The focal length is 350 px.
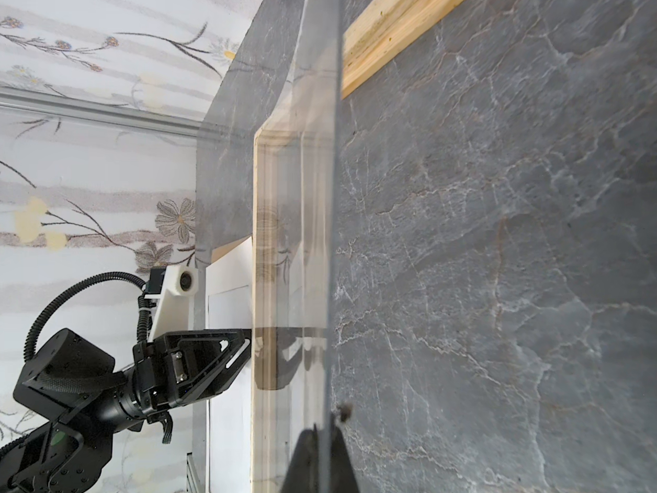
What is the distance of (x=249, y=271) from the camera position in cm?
41.6

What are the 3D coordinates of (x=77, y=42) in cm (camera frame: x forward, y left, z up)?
(55.6, 40.3, 30.5)

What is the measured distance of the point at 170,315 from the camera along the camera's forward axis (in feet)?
1.239

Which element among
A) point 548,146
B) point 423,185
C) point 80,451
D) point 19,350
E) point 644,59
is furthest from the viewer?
point 19,350

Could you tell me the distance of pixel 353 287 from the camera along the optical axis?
23.2 centimetres

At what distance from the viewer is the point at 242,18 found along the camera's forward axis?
49.6cm

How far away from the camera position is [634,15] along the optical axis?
0.106 metres

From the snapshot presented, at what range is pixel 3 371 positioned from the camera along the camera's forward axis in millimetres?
676

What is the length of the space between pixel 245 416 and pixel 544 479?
368 mm

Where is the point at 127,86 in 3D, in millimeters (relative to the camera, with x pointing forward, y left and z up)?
(681, 392, 292)

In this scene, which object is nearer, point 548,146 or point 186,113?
point 548,146

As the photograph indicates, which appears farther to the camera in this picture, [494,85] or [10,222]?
[10,222]

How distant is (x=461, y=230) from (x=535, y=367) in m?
0.058

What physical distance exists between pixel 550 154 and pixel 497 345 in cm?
6.9

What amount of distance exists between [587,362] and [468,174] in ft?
0.260

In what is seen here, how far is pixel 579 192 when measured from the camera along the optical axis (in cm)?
11.8

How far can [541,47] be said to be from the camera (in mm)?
130

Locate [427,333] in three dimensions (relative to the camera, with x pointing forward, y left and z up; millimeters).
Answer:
(175, -48, -40)

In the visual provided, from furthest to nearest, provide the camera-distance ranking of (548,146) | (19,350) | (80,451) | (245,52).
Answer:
(19,350) → (245,52) → (80,451) → (548,146)

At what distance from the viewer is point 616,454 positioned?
0.108 metres

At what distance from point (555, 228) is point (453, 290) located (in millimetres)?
50

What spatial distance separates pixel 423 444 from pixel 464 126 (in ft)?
0.466

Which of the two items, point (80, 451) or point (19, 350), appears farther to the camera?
point (19, 350)
